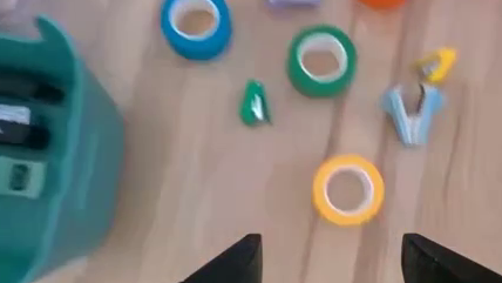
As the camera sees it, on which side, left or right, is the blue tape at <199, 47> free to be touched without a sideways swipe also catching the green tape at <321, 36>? left
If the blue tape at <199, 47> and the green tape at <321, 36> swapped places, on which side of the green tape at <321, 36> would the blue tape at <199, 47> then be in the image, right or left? right
